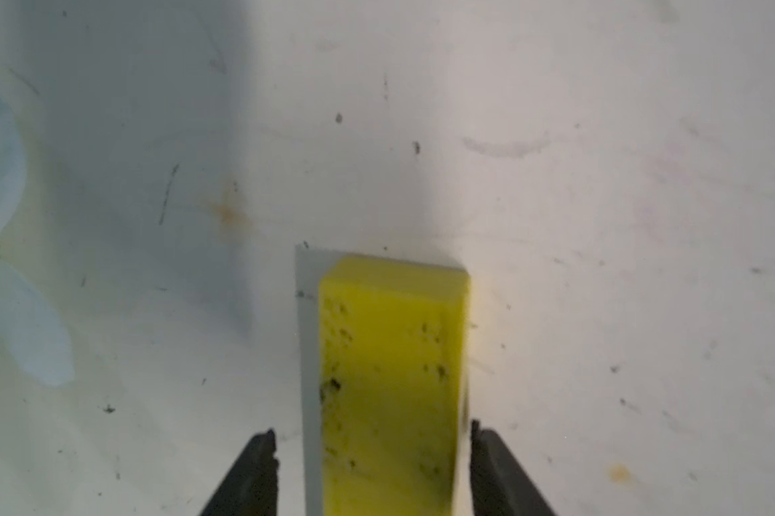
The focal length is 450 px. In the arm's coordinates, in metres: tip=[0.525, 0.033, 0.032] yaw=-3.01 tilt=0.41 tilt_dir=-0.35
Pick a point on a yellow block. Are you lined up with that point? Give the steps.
Yellow block: pixel (392, 367)
Where the gripper would land: (366, 450)
Offset right in the picture ≈ 0.006 m
Offset up in the picture ≈ 0.021 m
Picture right, in the arm's axes = (cos(yaw), sin(yaw)) = (cos(-3.01), sin(-3.01)) = (-0.991, -0.131)
Picture up, in the arm's axes = (-sin(yaw), cos(yaw)) = (0.131, -0.991)
Move = offset right × picture right + offset up × picture up = 0.006 × (-0.991, -0.131) + 0.021 × (0.131, -0.991) = (-0.003, -0.022) m
Goal = tip + move = (0.525, 0.033) + (-0.003, -0.022) = (0.522, 0.011) m
Distance to move = √((-0.003)² + (-0.022)²) = 0.022 m
Lined up (within 0.02 m)? 0.022 ≥ 0.02, so no
